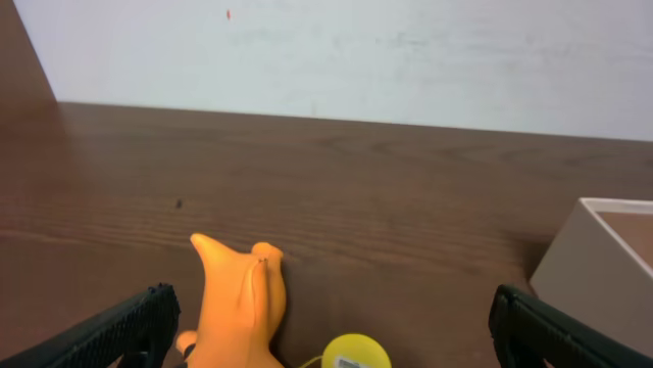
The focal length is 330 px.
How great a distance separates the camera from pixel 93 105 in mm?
612

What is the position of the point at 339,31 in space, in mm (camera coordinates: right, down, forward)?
(16, -243, 525)

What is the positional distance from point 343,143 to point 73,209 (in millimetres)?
365

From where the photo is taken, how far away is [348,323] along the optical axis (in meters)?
0.273

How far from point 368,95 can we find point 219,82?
10.36 inches

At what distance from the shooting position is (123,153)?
1.565ft

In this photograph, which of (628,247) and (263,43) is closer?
(628,247)

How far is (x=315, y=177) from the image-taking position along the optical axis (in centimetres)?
45.2

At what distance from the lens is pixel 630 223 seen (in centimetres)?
26.7

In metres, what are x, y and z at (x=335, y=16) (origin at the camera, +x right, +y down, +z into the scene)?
(0.009, -0.260, 0.513)

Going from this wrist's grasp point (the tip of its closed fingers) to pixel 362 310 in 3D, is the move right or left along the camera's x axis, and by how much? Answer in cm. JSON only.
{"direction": "right", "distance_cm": 3.0}

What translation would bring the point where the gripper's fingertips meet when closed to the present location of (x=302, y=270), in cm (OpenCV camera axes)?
(-2.4, 4.8, 22.2)

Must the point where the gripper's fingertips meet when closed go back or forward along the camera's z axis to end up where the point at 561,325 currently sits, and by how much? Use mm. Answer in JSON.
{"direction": "back", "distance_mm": 28}

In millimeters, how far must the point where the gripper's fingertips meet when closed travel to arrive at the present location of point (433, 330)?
214

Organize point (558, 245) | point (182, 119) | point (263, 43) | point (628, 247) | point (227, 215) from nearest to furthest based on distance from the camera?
point (628, 247)
point (558, 245)
point (227, 215)
point (263, 43)
point (182, 119)

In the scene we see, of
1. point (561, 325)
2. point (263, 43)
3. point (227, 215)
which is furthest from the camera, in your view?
point (263, 43)

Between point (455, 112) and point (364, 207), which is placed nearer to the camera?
point (364, 207)

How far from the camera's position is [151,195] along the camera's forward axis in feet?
1.310

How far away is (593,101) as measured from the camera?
567 millimetres

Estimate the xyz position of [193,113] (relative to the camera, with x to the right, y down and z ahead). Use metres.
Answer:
(-0.247, -0.128, 0.600)

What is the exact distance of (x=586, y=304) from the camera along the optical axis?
0.250 meters

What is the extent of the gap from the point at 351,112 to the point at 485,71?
0.764 ft

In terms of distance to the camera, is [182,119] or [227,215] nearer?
[227,215]

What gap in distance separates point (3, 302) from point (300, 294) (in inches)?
9.66

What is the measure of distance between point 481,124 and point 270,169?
15.49 inches

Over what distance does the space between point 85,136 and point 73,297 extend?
0.331m

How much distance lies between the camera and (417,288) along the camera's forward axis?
1.002ft
